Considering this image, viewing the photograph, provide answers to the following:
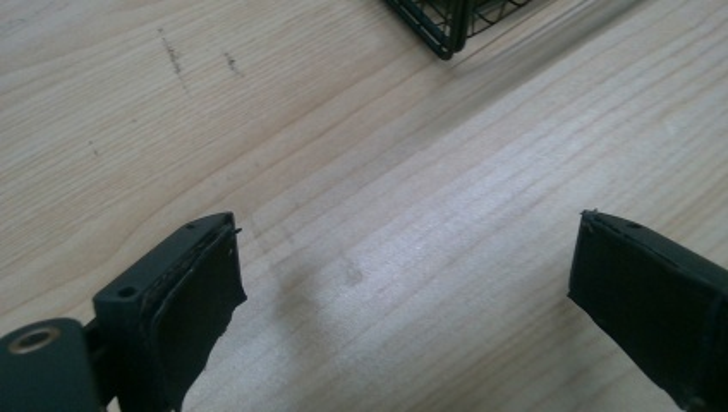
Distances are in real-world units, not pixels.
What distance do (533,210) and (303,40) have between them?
4.33 inches

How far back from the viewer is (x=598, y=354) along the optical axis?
102 mm

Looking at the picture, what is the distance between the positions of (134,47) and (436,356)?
0.573ft

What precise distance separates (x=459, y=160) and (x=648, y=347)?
73mm

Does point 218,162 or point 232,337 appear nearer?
point 232,337

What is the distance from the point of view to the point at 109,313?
0.056 meters

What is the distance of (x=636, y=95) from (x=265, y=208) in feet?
0.436

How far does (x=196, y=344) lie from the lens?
0.072 metres

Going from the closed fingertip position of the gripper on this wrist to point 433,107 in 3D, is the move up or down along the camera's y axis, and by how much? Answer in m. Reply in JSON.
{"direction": "up", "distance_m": 0.042}

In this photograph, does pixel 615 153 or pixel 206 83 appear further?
pixel 206 83

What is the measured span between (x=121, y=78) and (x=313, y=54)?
0.083 metres

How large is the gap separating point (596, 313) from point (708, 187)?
0.066 m

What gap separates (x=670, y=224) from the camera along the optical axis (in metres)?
0.110

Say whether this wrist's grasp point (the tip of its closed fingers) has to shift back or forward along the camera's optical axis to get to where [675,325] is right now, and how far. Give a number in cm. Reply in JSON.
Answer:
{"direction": "back", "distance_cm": 4.7}

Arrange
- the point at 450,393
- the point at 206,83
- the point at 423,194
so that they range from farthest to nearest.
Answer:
the point at 206,83 → the point at 423,194 → the point at 450,393

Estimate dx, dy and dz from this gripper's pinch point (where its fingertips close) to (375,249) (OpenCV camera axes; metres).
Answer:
(-0.007, 0.007, 0.006)

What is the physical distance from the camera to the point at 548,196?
0.118 m

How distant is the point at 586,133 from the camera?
12.4 centimetres

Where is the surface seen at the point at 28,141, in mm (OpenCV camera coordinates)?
(-136, -26, 150)

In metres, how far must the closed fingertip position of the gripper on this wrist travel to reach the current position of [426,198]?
0.017

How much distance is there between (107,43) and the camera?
0.540 feet

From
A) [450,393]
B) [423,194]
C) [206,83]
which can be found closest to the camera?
[450,393]

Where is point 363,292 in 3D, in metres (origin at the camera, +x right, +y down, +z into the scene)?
(0.000, 0.027, 0.115)

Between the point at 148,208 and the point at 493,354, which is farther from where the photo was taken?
the point at 148,208

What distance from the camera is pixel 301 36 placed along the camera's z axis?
0.152 meters

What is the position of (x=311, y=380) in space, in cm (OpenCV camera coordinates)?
(-1.5, 5.1, 10.8)

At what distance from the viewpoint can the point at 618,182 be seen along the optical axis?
11.6 centimetres
